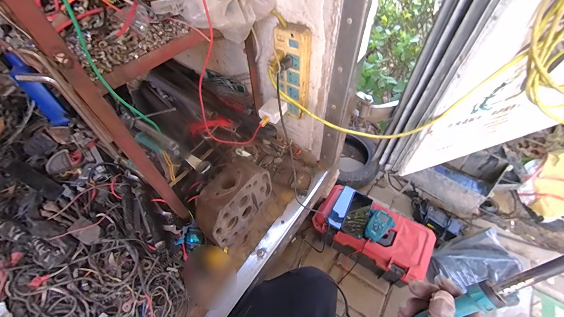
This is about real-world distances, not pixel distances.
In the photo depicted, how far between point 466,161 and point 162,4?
1.206 m

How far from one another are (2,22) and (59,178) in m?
0.443

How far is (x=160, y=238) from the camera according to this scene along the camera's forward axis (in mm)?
611

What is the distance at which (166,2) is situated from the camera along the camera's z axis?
40.2 cm

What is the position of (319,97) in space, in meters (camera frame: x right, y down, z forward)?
(0.092, -0.151, 0.607)

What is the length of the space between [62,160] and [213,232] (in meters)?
0.585

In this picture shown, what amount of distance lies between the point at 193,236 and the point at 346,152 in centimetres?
89.5

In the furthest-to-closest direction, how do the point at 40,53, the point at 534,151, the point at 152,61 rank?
the point at 534,151
the point at 152,61
the point at 40,53

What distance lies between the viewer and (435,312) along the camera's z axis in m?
0.272

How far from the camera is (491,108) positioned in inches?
23.22

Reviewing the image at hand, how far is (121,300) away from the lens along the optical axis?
551 millimetres

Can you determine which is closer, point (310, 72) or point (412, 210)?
point (310, 72)

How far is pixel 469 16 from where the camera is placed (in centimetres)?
41.2

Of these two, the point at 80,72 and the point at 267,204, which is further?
the point at 267,204

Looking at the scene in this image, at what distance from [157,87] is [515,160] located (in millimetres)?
1441

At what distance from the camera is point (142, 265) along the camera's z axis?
580 mm

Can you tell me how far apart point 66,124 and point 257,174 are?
0.675 metres

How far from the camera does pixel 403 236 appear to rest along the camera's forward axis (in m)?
0.778

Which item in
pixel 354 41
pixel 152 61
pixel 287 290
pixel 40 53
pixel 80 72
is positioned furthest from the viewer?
pixel 287 290

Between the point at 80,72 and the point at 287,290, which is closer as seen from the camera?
the point at 80,72

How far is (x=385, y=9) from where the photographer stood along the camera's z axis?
3.801ft

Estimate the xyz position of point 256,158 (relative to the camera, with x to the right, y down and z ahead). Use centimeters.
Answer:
(-7.8, 0.0, 75.3)

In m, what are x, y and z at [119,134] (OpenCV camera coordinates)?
(-0.272, -0.039, 0.411)
